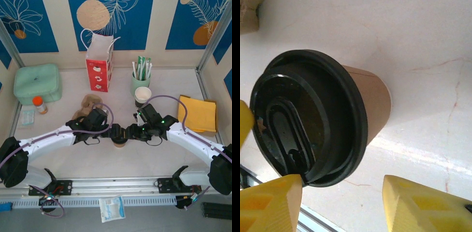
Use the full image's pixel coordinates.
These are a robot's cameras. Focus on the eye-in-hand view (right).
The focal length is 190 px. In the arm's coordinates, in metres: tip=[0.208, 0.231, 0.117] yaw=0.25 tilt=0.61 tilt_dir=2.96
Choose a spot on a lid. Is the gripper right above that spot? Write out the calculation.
Lid: pixel (306, 120)
Going straight down, the gripper lands at: (351, 175)
Error right in the image ≈ -0.021 m
Error up in the image ≈ 0.030 m
Image right, in the arm's axes = (cos(yaw), sin(yaw)) = (cos(0.25), sin(0.25)) = (0.969, 0.247)
Image up, in the arm's axes = (-sin(yaw), cos(yaw)) = (-0.247, 0.969)
Move = error right · image right + error up · image up = -0.021 · (0.969, 0.247) + 0.030 · (-0.247, 0.969) = (-0.028, 0.024) m
Goal = tip + move = (0.208, 0.231) + (-0.028, 0.024) = (0.180, 0.255) m
Distance to move = √((-0.028)² + 0.024²) = 0.037 m
Lined up (within 0.02 m)? 0.037 ≥ 0.02, so no
